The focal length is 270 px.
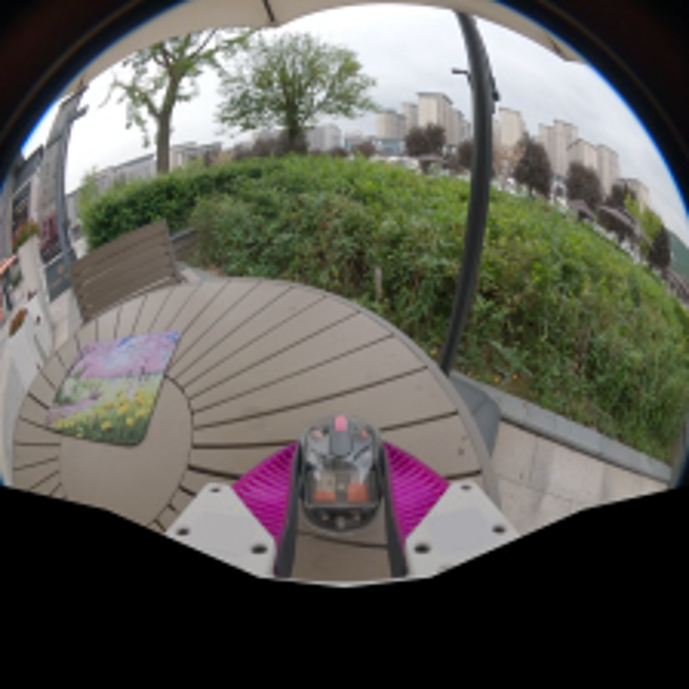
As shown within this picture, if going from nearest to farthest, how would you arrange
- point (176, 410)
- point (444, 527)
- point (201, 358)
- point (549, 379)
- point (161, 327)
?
point (444, 527) → point (176, 410) → point (201, 358) → point (161, 327) → point (549, 379)

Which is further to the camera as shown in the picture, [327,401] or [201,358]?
[201,358]

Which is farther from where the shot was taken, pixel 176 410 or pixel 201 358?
pixel 201 358

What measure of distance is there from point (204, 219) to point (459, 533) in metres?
3.080

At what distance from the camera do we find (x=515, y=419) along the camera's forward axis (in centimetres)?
116.7

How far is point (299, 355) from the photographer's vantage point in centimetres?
34.4

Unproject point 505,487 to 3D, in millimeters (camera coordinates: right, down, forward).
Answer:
(719, 643, 907)

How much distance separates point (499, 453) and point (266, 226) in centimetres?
250.0

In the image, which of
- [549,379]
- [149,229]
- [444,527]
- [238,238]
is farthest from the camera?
[238,238]

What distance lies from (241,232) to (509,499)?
276.9cm

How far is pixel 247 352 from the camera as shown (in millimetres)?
348

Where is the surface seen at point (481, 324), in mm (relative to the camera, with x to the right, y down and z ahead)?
(744, -104, 1337)

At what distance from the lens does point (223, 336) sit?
0.374m

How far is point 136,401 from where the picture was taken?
261 mm

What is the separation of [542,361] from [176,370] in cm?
166.1

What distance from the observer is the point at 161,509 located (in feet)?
0.546

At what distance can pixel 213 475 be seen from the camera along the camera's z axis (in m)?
0.207

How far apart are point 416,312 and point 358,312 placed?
1.182 metres

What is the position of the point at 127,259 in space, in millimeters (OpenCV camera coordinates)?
(-859, -331, 754)

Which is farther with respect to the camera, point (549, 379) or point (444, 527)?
point (549, 379)

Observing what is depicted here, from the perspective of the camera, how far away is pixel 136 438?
0.723 ft

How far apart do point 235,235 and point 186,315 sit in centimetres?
217.9

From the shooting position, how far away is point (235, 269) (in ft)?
7.524
